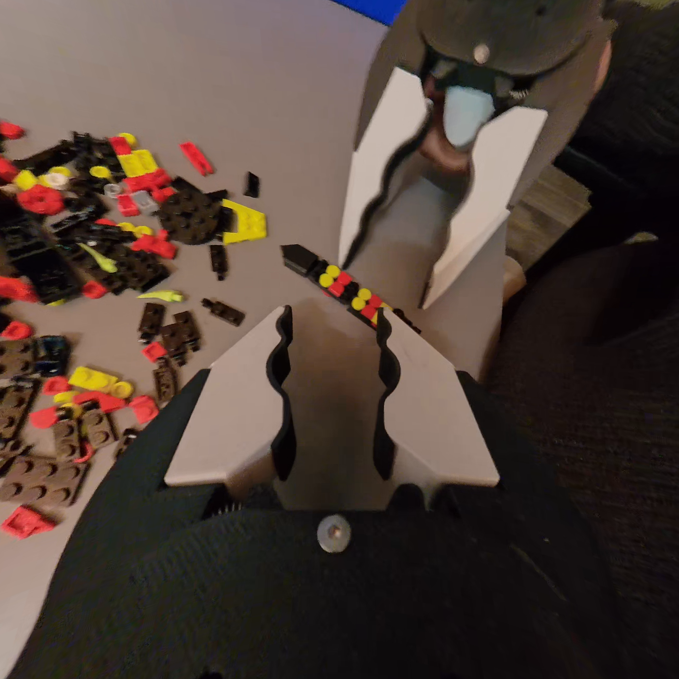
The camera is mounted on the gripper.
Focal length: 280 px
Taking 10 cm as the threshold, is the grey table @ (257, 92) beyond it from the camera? yes
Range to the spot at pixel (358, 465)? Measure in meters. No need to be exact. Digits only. 0.15
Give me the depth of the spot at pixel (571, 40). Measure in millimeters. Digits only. 116
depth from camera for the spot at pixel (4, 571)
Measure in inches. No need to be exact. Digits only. 4
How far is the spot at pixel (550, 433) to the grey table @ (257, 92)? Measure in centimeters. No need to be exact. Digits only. 30
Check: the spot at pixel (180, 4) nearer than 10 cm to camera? no
